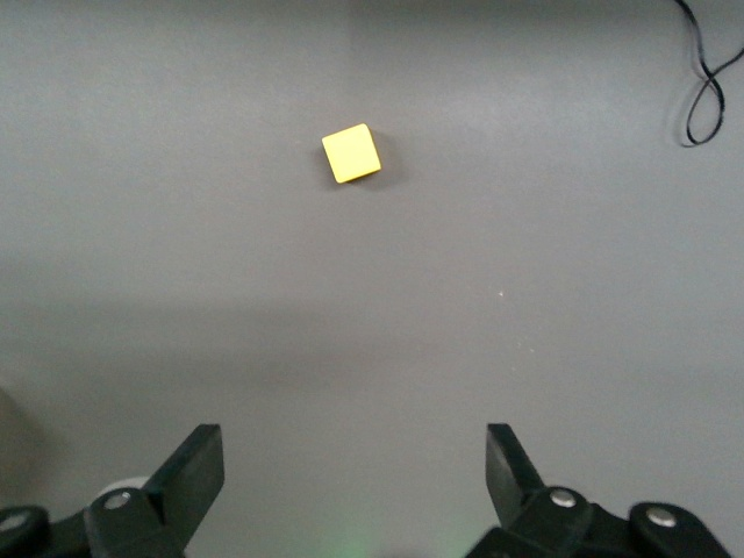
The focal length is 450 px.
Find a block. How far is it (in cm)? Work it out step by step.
Pixel: (350, 148)
Edge pixels: (344, 131), (360, 177)
Size in pixels = √((360 − 344)² + (177 − 131)²) = 49 px
Actual size ≈ 5.1 cm
Distance = focal length × actual size ÷ size in pixels = 450 × 5.1 ÷ 49 = 46.8 cm
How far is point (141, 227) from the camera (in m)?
0.566
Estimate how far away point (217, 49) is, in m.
0.515
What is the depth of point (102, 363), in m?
0.610
